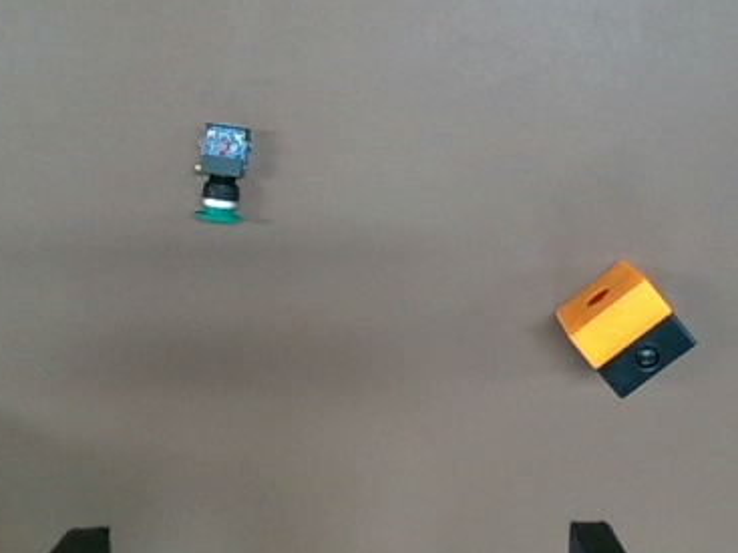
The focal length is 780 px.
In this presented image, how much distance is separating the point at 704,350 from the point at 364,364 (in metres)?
0.288

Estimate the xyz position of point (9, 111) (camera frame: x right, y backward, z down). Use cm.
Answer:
(-30.1, -65.4, -13.8)

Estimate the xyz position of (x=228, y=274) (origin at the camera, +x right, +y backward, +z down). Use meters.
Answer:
(-0.119, -0.668, -0.002)

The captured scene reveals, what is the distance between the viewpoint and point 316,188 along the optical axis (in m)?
0.645

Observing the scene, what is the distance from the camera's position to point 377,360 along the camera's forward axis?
26.52 inches

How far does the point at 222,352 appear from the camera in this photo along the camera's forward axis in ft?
2.244

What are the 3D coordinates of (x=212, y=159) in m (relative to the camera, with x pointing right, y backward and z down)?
(-0.124, -0.619, -0.093)

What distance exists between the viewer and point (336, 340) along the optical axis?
0.672 meters

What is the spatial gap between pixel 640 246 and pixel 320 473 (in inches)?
13.39

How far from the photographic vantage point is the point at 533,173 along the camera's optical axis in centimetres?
62.7

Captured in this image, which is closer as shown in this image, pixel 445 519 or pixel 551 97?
pixel 551 97

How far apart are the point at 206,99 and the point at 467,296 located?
27.0 cm

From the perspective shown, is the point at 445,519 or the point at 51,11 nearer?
the point at 51,11

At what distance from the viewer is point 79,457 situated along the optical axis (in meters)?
0.717

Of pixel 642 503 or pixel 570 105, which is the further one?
pixel 642 503

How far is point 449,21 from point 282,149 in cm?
16.9

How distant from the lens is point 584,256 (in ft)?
2.094

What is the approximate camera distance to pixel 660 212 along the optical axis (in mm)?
625

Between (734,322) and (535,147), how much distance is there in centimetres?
22.3

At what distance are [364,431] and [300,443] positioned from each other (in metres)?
0.059

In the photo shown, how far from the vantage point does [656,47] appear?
1.960 feet
